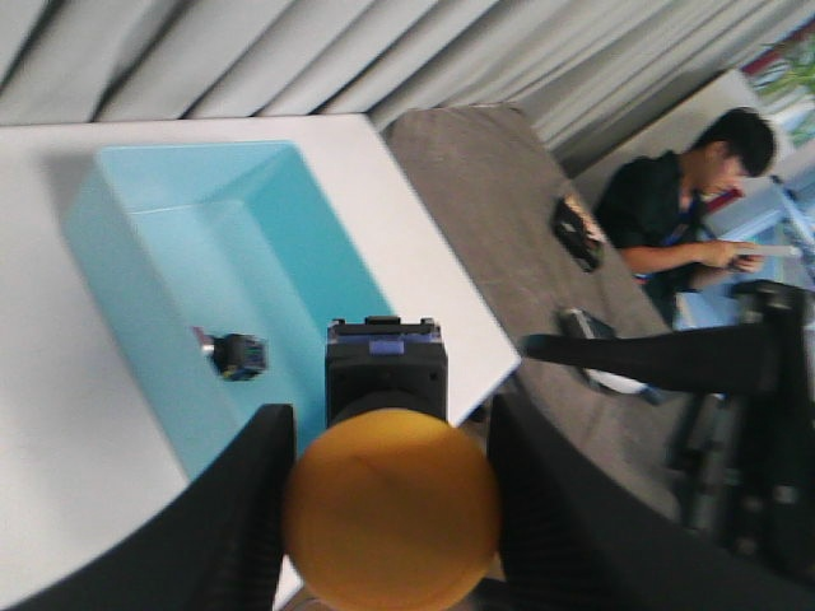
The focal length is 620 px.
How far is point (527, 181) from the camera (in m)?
1.461
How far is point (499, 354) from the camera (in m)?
0.955
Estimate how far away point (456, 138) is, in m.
1.306
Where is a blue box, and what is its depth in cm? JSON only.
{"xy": [219, 238], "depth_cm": 66.4}
